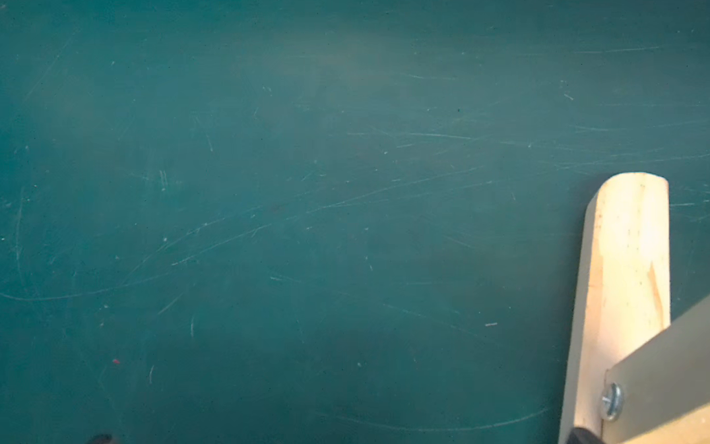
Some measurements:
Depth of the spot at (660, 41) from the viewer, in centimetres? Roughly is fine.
around 27 centimeters
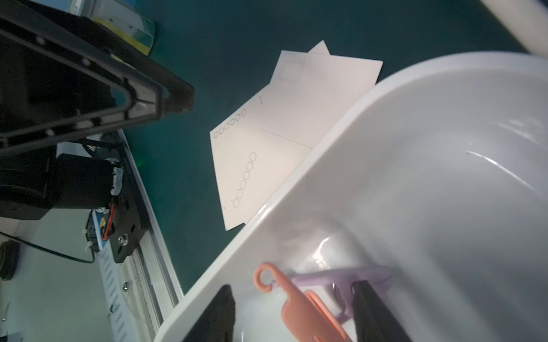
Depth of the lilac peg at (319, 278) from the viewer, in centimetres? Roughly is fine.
around 14 centimeters
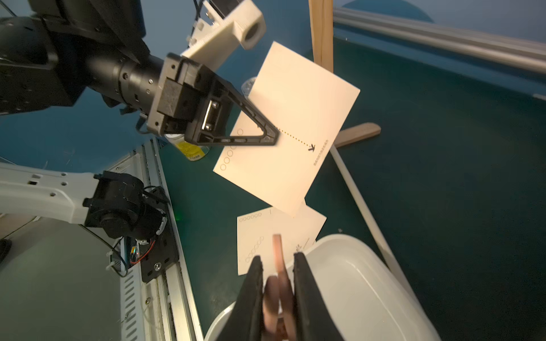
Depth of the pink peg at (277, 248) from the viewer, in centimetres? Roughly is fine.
around 10 centimeters
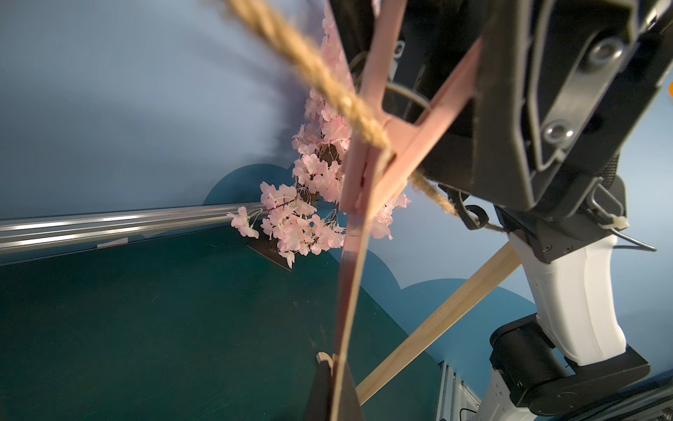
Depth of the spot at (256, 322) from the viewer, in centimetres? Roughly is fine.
around 49 centimeters
